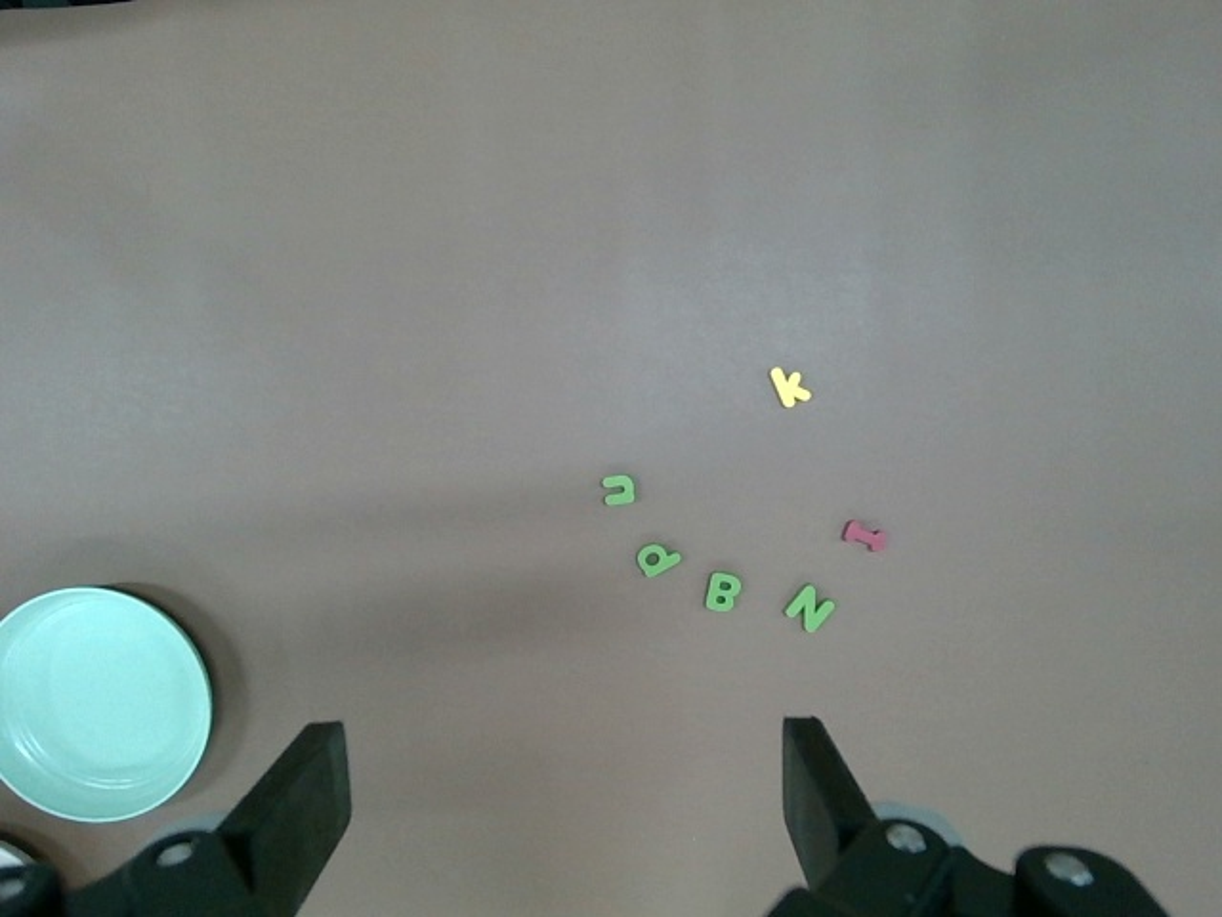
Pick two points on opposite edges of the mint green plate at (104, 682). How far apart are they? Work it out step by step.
Real size ≈ 19.7 cm
Opposite edges: (105, 589), (105, 820)
Size in the image = 820 − 589 = 231 px
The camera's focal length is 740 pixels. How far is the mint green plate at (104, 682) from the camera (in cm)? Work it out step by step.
Distance from the camera = focal length × real size / size in the image = 740 × 19.7 / 231 = 63.1 cm
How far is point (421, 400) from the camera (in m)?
0.60
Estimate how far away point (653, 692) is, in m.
0.62
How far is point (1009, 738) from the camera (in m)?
0.61
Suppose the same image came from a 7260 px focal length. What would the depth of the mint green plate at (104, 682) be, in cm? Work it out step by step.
Distance from the camera = focal length × real size / size in the image = 7260 × 19.7 / 231 = 619.1 cm
